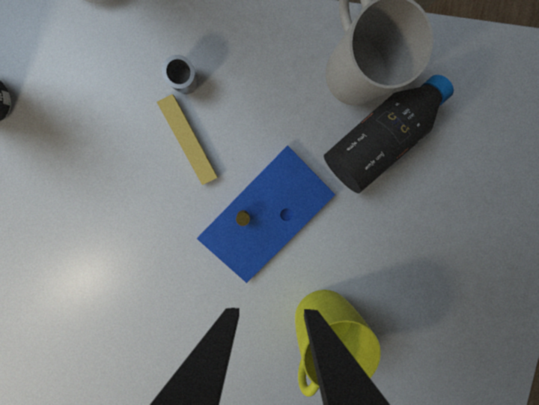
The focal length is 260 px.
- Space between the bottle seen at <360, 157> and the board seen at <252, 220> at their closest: 16 mm
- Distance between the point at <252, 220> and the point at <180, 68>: 182 mm
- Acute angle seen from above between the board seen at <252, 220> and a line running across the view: 45 deg
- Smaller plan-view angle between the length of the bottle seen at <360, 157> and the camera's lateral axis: 41 deg
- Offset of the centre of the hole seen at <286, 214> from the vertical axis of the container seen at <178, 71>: 187 mm
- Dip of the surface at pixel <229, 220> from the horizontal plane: 0 deg
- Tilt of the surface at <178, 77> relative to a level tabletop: 1 deg
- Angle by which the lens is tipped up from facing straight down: 9 deg
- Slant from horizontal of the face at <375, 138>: 23 deg
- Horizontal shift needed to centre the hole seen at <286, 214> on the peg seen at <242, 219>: 51 mm
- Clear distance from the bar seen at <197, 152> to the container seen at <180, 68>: 5 mm
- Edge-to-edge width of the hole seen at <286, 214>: 15 mm
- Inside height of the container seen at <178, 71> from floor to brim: 23 mm
